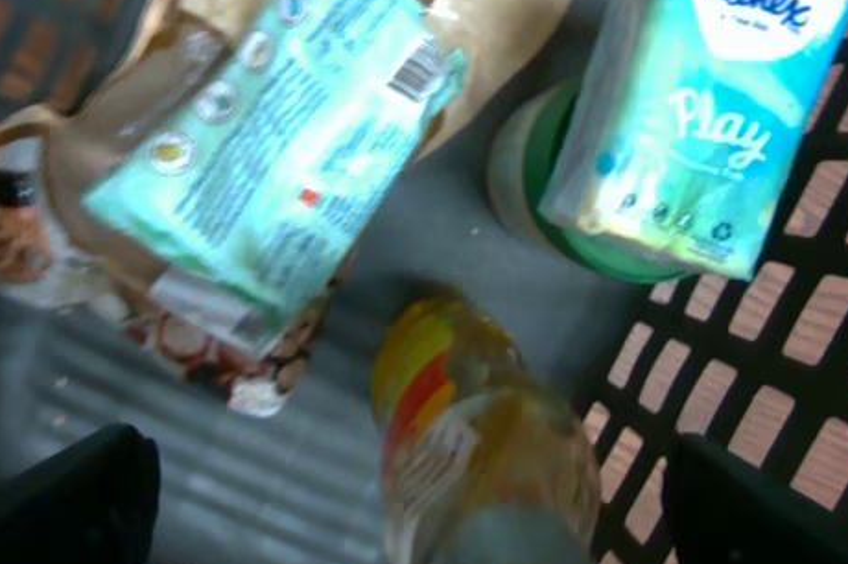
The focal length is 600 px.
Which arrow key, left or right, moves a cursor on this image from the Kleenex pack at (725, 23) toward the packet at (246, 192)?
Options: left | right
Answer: left
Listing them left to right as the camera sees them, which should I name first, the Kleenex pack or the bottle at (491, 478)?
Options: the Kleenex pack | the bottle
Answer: the bottle
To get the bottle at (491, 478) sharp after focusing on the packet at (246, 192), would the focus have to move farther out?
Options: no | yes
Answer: no
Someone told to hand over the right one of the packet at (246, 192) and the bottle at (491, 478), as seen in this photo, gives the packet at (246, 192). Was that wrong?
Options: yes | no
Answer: yes
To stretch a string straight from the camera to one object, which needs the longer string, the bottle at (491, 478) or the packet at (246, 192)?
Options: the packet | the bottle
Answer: the packet
